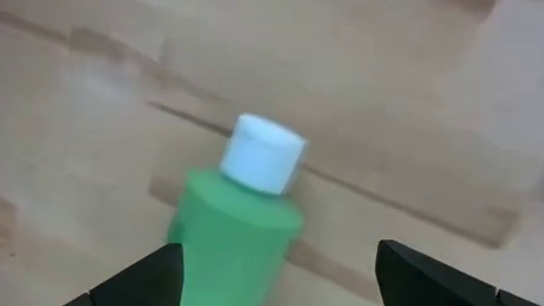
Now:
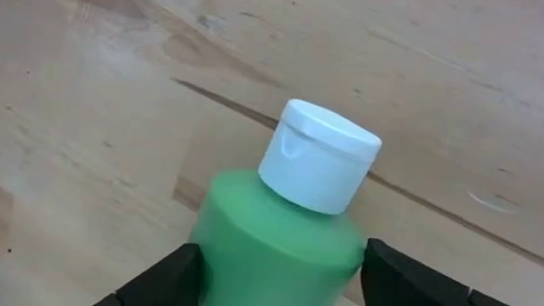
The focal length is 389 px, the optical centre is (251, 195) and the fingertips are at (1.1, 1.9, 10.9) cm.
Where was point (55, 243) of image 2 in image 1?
[52, 243]
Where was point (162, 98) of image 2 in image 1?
[136, 117]
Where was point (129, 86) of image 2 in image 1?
[110, 110]
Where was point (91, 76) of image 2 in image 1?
[79, 104]
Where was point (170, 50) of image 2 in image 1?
[142, 81]
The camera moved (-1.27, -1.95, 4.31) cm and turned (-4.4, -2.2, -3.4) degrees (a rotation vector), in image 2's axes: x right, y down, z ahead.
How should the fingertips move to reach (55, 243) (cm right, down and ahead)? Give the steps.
In image 1: (52, 243)
Lens distortion: small
With the camera's turn undone = (52, 243) rotated by (4.4, 2.2, 3.4) degrees = (70, 201)
Shift in y = 201 - 243 = -42 px
Pixels from centre = 201 - 195 = 6 px
Depth = (focal length * move down - pixels from centre * move ahead) / shift = (389 * (-1.95) - 6 * 4.31) / (-42) = (-758.55 - 25.86) / (-42) = -784.41 / (-42) = 18.7 cm
Right of the camera = (x - centre x) * depth / focal length = (55 - 251) * 18.7 / 389 = -9.4 cm
Down from the camera = (y - centre y) * depth / focal length = (243 - 195) * 18.7 / 389 = 2.3 cm
From the fingertips = (right, down, depth) - fingertips = (-9.4, 2.3, 18.7) - (1.1, 1.9, 10.9) = (-10.5, 0.4, 7.8) cm
If I closed now, would that point be between the fingertips? no
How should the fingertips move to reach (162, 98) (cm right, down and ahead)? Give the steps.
In image 1: (136, 117)
Lens distortion: small
With the camera's turn undone = (136, 117) rotated by (4.4, 2.2, 3.4) degrees = (156, 80)
Shift in y = 80 - 98 = -18 px
Pixels from centre = 80 - 195 = -115 px
Depth = (focal length * move down - pixels from centre * move ahead) / shift = (389 * (-1.95) - (-115) * 4.31) / (-18) = (-758.55 - (-495.65)) / (-18) = -262.9 / (-18) = 14.6 cm
Right of the camera = (x - centre x) * depth / focal length = (162 - 251) * 14.6 / 389 = -3.3 cm
Down from the camera = (y - centre y) * depth / focal length = (98 - 195) * 14.6 / 389 = -3.6 cm
From the fingertips = (right, down, depth) - fingertips = (-3.3, -3.6, 14.6) - (1.1, 1.9, 10.9) = (-4.4, -5.5, 3.7) cm
If I closed now, would that point be between the fingertips? no
